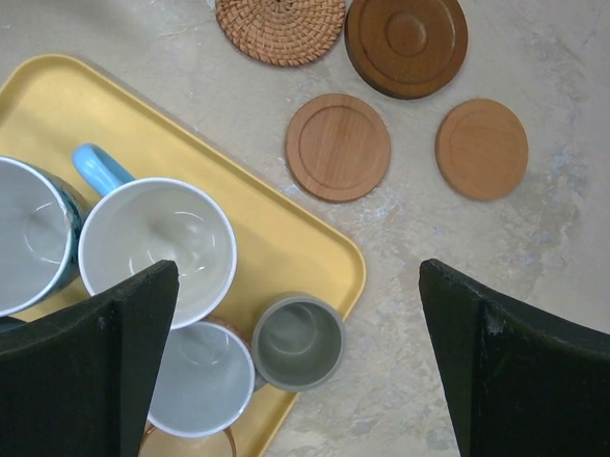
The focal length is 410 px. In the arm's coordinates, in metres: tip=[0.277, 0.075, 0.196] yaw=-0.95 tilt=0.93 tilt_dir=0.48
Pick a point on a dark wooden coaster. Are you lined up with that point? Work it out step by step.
Dark wooden coaster: at (405, 28)
Going straight down, the gripper lands at: (259, 249)
Offset right in the picture ~ 0.126 m
Offset up in the picture ~ 0.189 m
Picture right, in the arm's axes = (cos(yaw), sin(yaw)) = (cos(-0.95), sin(-0.95)) = (0.582, -0.813)
Picture up, in the arm's axes = (-sin(yaw), cos(yaw)) = (0.813, 0.582)
Move = offset right * picture right + offset up * picture up = 0.126 * (0.582, -0.813) + 0.189 * (0.813, 0.582) = (0.227, 0.008) m
New position = tip + move = (0.277, 0.075) + (0.227, 0.008) = (0.504, 0.083) m
Distance to move = sqrt(0.227**2 + 0.008**2) = 0.227 m
Lined up (within 0.02 m)? 0.227 >= 0.02, so no
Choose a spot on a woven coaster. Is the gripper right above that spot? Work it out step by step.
Woven coaster: at (281, 16)
Going straight down, the gripper lands at: (259, 249)
Offset right in the picture ~ 0.018 m
Offset up in the picture ~ 0.190 m
Picture right, in the arm's axes = (cos(yaw), sin(yaw)) = (cos(-0.95), sin(-0.95)) = (0.582, -0.813)
Picture up, in the arm's axes = (-sin(yaw), cos(yaw)) = (0.813, 0.582)
Move = offset right * picture right + offset up * picture up = 0.018 * (0.582, -0.813) + 0.190 * (0.813, 0.582) = (0.165, 0.096) m
New position = tip + move = (0.277, 0.075) + (0.165, 0.096) = (0.442, 0.171) m
Distance to move = sqrt(0.165**2 + 0.096**2) = 0.191 m
Lined up (within 0.02 m)? 0.191 >= 0.02, so no
